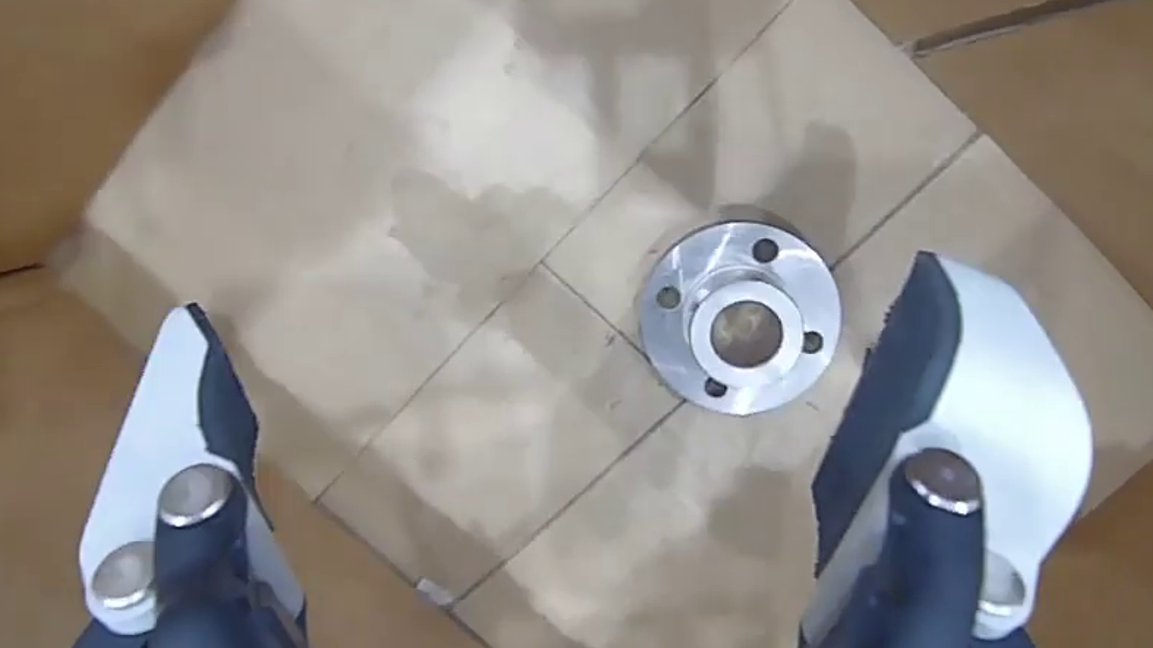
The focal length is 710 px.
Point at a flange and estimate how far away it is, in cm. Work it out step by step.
Position in the image: (741, 309)
Opposite edges: (671, 386), (809, 247)
Apparent size = √((809 - 671)² + (386 - 247)²) = 196 px
Actual size ≈ 5.7 cm
Depth = focal length × actual size / apparent size = 710 × 5.7 / 196 = 20.6 cm
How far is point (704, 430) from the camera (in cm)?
21.8
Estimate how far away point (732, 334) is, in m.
0.206
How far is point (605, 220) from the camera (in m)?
0.206
